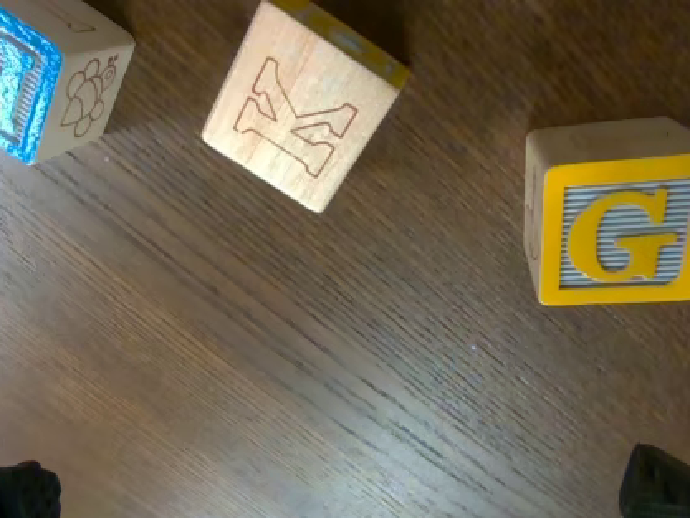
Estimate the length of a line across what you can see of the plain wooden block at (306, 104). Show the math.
Actual span ~ 3.0 cm
Endpoints: (235, 58), (366, 143)
Span in the image = sqrt((366 - 235)**2 + (143 - 58)**2) = 156 px
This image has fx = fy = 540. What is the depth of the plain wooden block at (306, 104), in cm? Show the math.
Distance = focal length * actual span / span in the image = 540 * 3.0 / 156 = 10.4 cm
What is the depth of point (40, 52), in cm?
11.1
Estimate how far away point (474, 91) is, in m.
0.124
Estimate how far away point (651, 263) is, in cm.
10.6
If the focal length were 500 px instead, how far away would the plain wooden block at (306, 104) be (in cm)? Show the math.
Distance = focal length * actual span / span in the image = 500 * 3.0 / 156 = 9.6 cm
